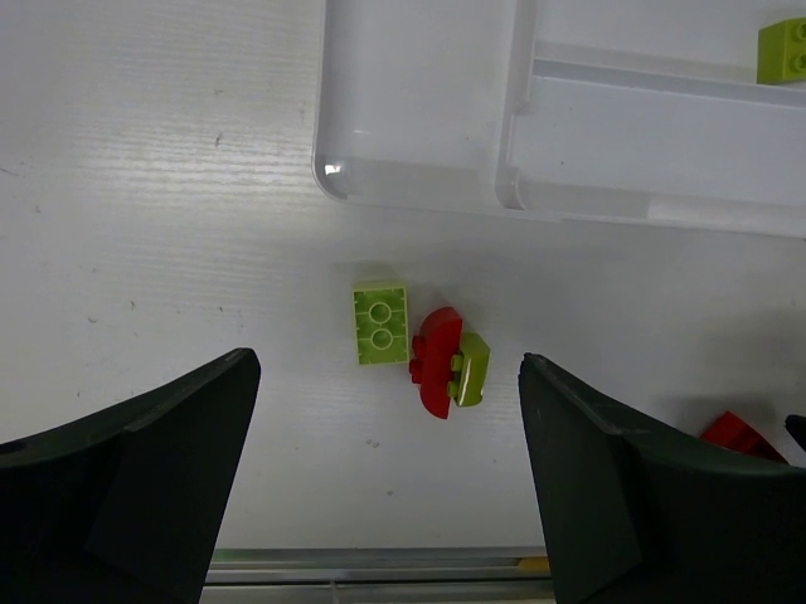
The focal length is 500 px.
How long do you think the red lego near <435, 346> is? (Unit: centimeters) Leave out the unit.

6.0

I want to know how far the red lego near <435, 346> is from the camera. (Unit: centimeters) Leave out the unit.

28.6

